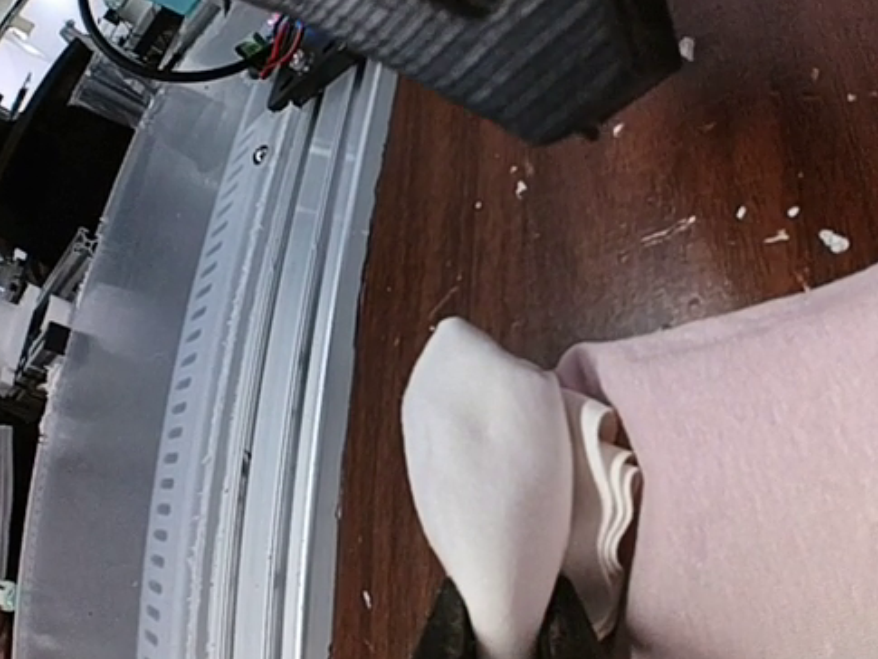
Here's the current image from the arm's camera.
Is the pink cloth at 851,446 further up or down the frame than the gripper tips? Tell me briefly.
In the frame, the pink cloth at 851,446 appears further up.
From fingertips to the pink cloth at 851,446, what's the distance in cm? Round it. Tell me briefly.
The gap is 6 cm.
